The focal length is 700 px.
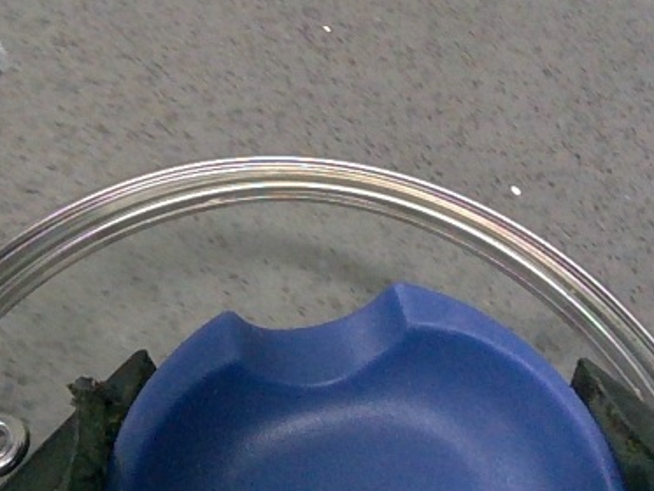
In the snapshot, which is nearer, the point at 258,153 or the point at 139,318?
the point at 139,318

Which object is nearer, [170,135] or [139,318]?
[139,318]

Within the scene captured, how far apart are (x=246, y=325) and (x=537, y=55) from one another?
27.0 cm

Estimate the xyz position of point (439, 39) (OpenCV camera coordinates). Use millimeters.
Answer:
(49, -90, 311)

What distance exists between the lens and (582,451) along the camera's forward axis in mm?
81

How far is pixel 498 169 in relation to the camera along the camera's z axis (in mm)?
266

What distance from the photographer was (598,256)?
247 mm

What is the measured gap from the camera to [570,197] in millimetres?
263

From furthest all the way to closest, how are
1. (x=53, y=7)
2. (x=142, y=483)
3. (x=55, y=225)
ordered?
(x=53, y=7)
(x=55, y=225)
(x=142, y=483)

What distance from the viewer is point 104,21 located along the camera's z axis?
280 mm

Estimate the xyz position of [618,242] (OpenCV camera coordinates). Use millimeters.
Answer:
(103, -1, 253)

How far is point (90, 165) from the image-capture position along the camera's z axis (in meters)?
0.233

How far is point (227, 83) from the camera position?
0.269m

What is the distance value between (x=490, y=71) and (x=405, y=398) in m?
0.244

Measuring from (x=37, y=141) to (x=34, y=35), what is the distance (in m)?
0.059

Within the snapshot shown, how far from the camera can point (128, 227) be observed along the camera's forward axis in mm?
144

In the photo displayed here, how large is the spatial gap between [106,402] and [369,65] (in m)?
0.229

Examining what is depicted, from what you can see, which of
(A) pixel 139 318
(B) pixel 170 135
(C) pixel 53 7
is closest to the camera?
(A) pixel 139 318

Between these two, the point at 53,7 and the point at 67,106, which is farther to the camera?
the point at 53,7

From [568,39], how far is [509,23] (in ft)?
0.093

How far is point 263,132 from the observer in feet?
0.839

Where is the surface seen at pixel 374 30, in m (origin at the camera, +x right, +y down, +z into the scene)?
(0.020, -0.093, 0.306)
